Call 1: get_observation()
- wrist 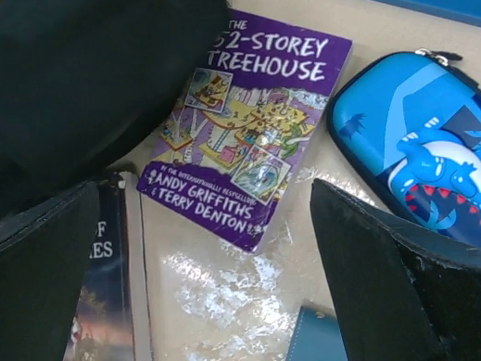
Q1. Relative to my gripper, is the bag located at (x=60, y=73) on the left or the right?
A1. Left.

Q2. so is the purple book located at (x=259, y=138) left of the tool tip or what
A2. Nope.

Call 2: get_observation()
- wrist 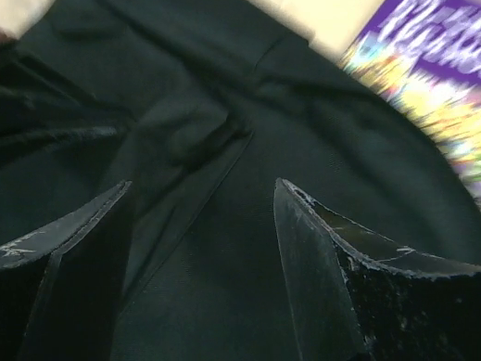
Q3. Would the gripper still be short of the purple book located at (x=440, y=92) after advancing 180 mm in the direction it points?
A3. Nope.

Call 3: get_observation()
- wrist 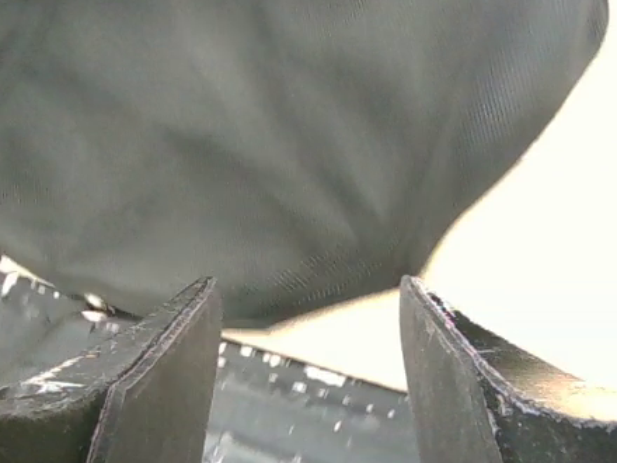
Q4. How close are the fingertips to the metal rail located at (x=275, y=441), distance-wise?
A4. 125 mm.

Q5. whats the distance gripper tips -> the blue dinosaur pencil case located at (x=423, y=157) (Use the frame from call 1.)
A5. 186 mm.

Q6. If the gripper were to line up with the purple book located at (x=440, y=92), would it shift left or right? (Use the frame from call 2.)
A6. Right.

